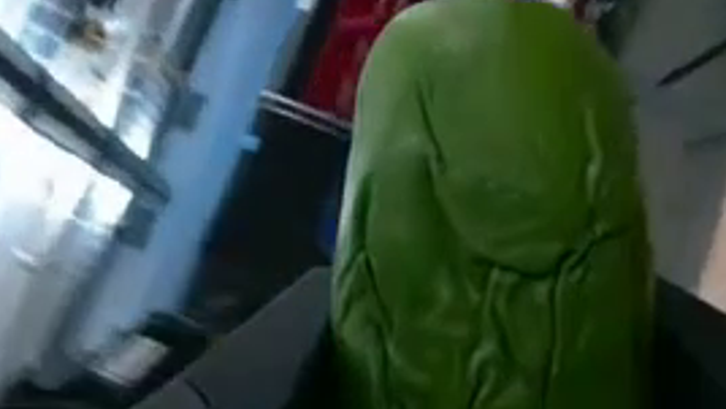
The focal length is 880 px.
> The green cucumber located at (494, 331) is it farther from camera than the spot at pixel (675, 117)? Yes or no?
No.
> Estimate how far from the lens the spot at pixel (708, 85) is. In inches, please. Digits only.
129.3
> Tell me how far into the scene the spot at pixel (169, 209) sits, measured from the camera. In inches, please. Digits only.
190.2
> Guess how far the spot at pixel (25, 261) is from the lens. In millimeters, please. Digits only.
4421
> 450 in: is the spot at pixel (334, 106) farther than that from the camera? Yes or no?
No.
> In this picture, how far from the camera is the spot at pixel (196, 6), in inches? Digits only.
190.0
